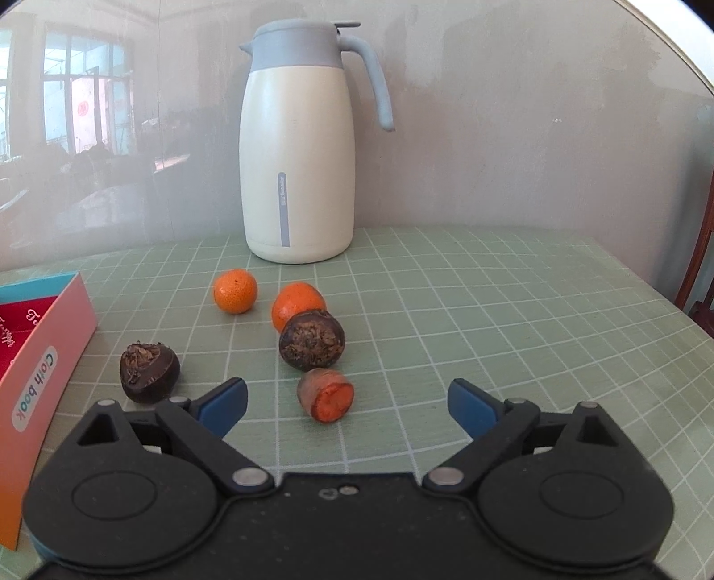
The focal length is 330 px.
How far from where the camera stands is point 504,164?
45.4 centimetres

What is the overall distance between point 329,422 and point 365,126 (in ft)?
1.243

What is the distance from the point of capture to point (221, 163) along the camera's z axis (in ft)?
1.324

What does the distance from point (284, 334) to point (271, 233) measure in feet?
0.519

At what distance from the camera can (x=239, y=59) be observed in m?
0.332

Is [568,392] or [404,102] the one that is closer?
[568,392]

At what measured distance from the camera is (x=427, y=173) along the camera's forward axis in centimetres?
45.1

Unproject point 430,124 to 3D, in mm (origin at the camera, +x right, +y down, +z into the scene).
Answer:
(115, -254, 413)

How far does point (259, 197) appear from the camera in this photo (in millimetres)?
323

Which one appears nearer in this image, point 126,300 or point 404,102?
point 126,300

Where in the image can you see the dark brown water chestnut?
[312, 339]

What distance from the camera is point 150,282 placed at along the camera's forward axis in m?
0.326

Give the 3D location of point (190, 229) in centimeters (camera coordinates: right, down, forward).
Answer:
(-23.5, -10.9, 44.4)

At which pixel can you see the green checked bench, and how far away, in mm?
(491, 312), 290 mm

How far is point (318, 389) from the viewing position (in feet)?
0.580

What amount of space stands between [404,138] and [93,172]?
0.469 m

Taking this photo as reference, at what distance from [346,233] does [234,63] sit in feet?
0.923

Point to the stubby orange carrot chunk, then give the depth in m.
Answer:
(325,394), 0.176 m

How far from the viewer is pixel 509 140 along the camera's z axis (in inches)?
17.09

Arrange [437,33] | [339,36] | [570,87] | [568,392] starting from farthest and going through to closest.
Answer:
[570,87], [437,33], [339,36], [568,392]
